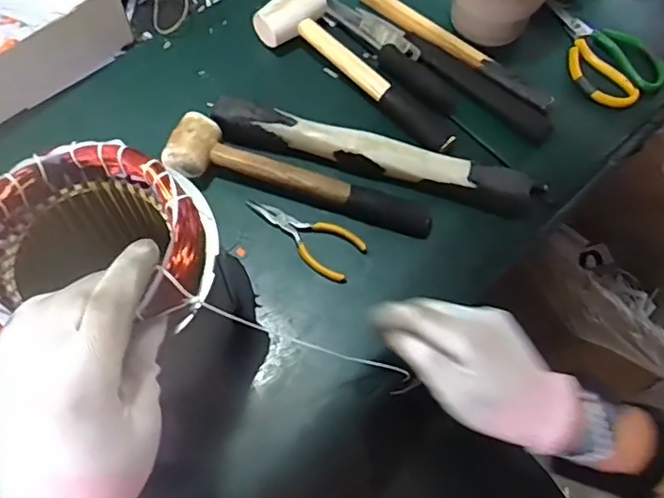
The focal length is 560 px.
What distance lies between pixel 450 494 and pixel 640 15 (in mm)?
644

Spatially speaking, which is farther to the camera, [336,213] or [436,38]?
[436,38]

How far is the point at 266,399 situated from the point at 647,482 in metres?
0.29

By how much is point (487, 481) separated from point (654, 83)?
19.14 inches

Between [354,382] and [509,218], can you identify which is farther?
[509,218]

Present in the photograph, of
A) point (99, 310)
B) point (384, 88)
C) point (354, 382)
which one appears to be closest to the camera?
point (99, 310)

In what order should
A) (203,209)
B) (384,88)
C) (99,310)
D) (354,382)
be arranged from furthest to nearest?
(384,88)
(354,382)
(203,209)
(99,310)

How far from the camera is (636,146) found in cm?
63.1

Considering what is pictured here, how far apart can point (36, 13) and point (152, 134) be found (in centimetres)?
20.5

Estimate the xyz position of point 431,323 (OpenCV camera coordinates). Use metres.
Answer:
(0.071, 0.053, 0.396)

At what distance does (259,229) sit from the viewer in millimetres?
537

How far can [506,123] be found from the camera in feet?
1.95

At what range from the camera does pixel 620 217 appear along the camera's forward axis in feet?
3.88

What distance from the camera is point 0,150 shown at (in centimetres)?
58.3

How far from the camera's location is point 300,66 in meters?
0.64

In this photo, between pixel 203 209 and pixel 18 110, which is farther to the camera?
pixel 18 110

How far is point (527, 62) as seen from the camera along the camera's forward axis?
2.379 feet

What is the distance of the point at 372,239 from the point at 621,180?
801mm

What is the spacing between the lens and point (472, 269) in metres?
0.54

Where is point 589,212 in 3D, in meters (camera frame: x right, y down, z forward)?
(0.572, -0.082, 1.243)

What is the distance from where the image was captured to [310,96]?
62.0cm

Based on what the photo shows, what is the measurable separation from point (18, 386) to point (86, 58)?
17.51 inches

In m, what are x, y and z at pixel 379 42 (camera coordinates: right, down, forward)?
(0.055, -0.237, 0.640)
